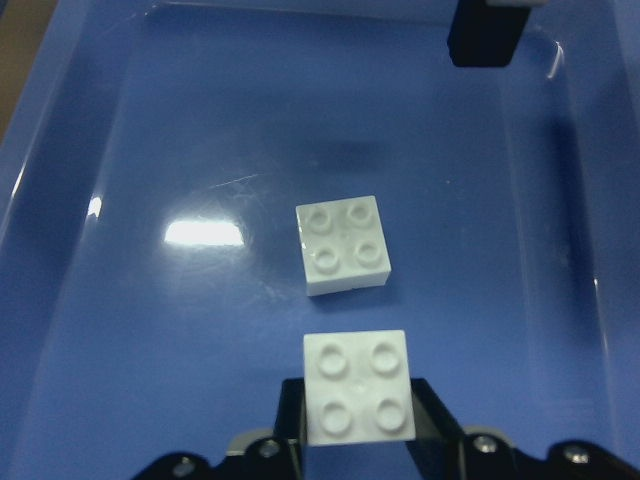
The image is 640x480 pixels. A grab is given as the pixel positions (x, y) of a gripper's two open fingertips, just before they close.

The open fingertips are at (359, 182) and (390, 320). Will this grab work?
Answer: Yes

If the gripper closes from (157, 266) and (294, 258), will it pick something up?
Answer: No

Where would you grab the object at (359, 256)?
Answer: [[273, 261], [405, 241]]

